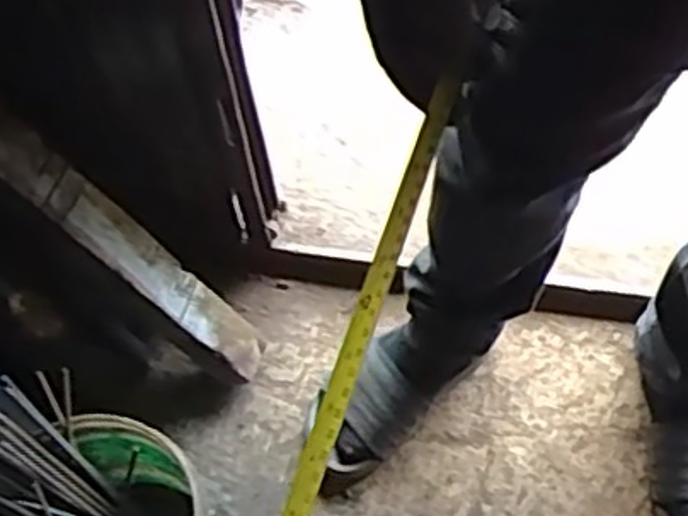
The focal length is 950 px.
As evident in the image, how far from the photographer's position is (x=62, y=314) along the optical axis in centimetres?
92.9

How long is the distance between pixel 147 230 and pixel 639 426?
549 millimetres

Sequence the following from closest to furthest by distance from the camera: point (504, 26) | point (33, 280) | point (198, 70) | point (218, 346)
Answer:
point (504, 26) < point (198, 70) < point (33, 280) < point (218, 346)

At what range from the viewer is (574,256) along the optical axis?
1.074 metres

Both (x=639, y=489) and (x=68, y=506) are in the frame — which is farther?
(x=639, y=489)

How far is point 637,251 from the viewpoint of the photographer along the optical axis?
1098mm

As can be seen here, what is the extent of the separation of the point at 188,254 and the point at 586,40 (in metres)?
0.509

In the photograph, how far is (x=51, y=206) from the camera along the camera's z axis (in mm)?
833

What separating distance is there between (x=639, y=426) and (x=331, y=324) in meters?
0.354

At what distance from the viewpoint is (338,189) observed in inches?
46.25

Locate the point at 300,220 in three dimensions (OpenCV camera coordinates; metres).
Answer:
(-0.052, -0.044, 1.146)

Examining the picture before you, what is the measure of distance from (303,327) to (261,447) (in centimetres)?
14.5

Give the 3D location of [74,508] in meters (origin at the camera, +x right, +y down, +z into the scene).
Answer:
(-0.239, 0.223, 0.840)

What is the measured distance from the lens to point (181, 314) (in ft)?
3.123

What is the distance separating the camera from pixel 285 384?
104.2 centimetres

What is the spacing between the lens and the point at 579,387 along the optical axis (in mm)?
1029

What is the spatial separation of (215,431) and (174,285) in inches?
6.97

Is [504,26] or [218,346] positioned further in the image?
[218,346]

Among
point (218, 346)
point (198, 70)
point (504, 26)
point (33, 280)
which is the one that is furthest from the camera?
point (218, 346)

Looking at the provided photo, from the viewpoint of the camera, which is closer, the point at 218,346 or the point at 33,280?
the point at 33,280

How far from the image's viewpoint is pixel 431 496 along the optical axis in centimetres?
97.8

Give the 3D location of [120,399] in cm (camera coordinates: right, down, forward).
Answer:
(-23.3, 14.8, 99.3)

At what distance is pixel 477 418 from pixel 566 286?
7.73 inches
